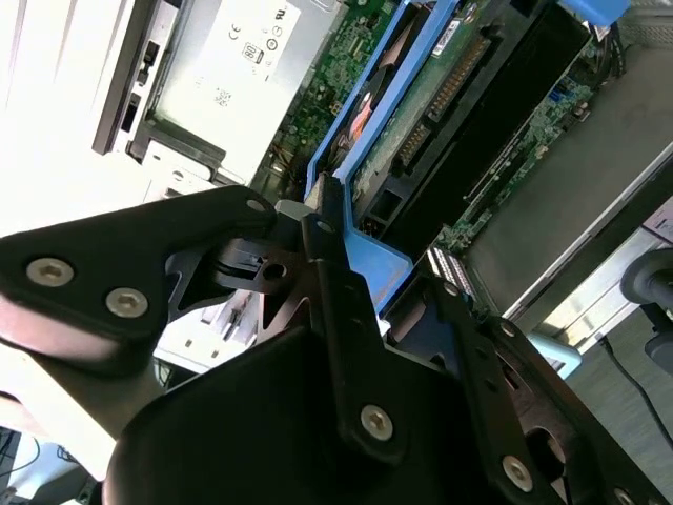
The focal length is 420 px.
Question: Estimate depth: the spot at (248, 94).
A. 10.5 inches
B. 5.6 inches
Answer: A.

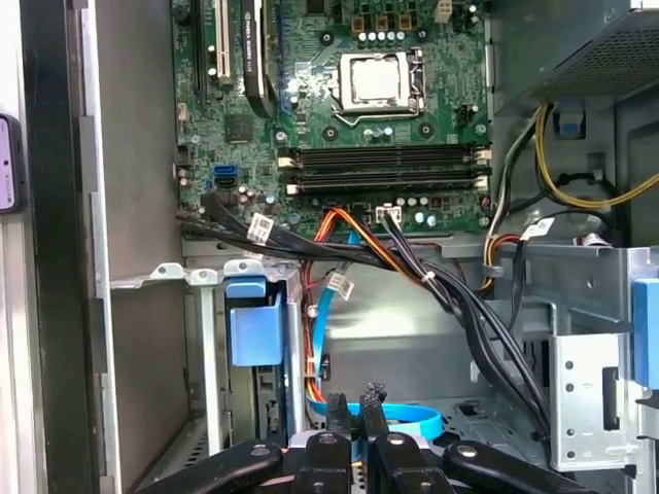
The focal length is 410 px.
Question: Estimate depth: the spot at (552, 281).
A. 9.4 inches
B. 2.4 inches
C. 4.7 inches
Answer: A.

